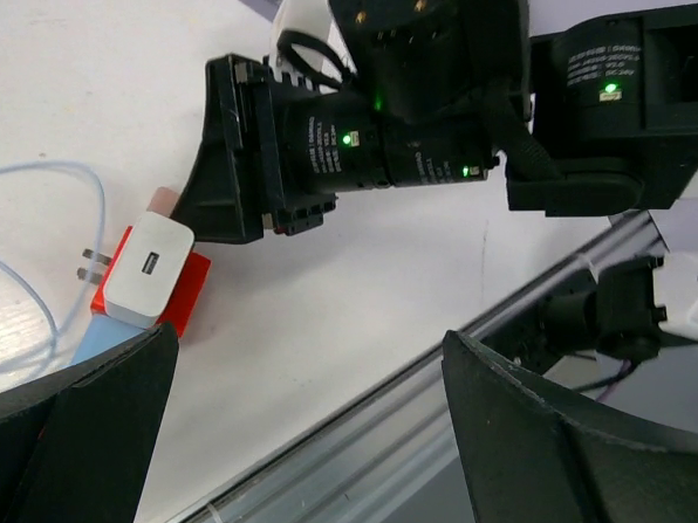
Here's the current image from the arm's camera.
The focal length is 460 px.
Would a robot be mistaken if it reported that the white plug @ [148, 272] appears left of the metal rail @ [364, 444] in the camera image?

no

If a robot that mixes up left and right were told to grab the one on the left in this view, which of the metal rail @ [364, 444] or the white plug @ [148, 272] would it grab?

the metal rail

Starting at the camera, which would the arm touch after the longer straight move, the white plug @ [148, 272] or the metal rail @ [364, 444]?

the metal rail

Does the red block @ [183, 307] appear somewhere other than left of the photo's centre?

no

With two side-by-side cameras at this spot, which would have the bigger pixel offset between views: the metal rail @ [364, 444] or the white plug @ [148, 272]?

the white plug

